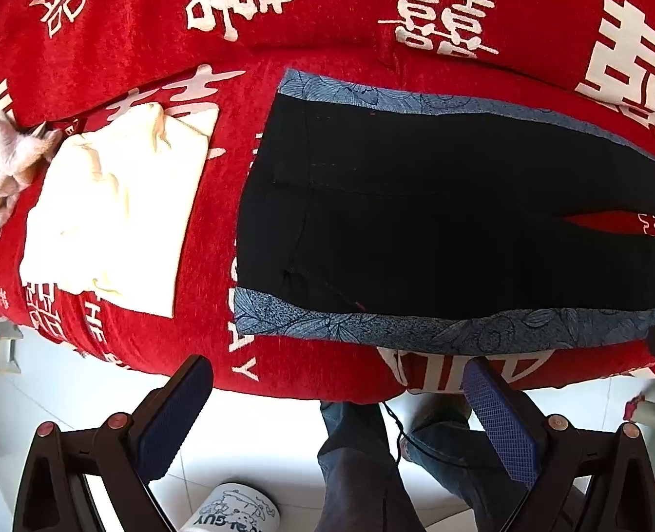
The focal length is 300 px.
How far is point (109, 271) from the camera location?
34.1 cm

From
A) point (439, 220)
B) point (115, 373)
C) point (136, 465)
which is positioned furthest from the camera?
point (115, 373)

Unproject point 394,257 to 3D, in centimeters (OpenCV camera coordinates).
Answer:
(6.5, -0.8, 29.0)

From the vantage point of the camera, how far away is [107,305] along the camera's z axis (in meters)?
0.345

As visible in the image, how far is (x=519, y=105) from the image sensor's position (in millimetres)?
335

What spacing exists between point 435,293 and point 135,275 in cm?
36.0

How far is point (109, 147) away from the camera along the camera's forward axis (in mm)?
399

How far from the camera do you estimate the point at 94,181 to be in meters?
0.379

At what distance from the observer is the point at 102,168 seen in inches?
15.36

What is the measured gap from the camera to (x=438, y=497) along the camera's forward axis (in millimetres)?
651

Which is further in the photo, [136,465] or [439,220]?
[439,220]

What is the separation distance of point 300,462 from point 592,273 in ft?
2.635

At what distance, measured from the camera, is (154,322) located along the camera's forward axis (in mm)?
335

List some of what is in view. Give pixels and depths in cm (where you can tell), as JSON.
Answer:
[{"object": "folded cream cloth", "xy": [114, 211], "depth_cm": 35.8}, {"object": "pants", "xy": [455, 225], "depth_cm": 29.6}, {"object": "red blanket", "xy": [334, 1]}]

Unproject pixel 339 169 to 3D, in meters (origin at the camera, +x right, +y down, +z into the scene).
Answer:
(0.014, -0.109, 0.328)

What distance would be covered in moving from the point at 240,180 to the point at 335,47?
27.8cm

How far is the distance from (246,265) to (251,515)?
701mm

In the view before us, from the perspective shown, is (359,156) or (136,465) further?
(359,156)
